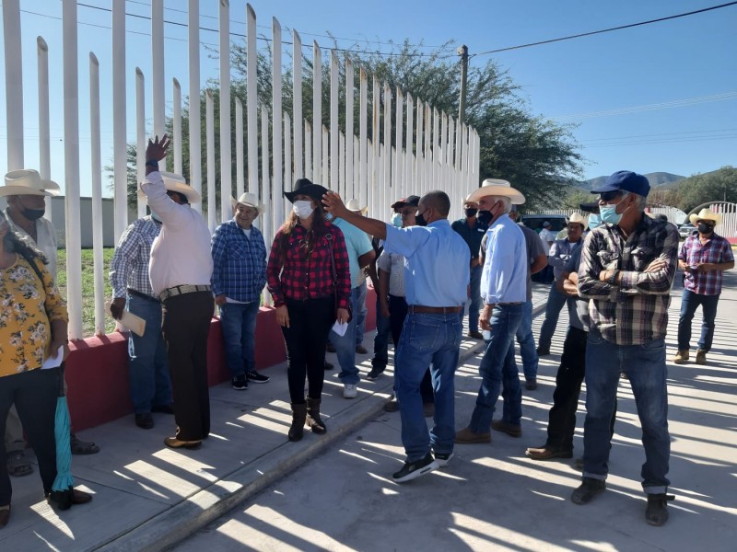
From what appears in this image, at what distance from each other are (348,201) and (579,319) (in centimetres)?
464

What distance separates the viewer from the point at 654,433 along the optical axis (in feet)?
11.1

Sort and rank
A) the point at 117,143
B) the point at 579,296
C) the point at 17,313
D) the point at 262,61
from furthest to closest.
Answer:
the point at 262,61, the point at 117,143, the point at 579,296, the point at 17,313

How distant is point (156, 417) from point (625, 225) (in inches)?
157

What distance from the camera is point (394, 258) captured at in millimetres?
5734

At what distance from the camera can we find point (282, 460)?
13.1 feet

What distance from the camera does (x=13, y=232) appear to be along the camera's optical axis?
10.2ft

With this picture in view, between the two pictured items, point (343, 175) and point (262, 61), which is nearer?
point (343, 175)

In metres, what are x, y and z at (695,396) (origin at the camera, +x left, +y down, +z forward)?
(-3.40, 1.26, 5.87)

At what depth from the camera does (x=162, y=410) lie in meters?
4.96

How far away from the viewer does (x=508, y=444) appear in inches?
179

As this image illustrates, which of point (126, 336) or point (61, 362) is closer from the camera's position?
point (61, 362)

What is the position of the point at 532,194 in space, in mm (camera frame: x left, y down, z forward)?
(-6547, -3264, 22547)

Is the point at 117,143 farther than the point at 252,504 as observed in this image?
Yes

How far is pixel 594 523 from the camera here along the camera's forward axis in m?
3.32

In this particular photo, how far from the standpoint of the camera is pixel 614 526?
329 cm

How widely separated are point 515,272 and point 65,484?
10.9ft

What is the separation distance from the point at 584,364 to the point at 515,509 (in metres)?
1.22

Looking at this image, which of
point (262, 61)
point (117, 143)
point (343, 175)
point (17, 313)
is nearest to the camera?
point (17, 313)

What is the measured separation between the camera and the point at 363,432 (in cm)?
481

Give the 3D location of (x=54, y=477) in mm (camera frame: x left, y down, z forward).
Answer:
(1790, 1154, 3213)

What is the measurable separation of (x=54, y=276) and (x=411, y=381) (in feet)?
8.52

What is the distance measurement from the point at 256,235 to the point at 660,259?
3.82 meters
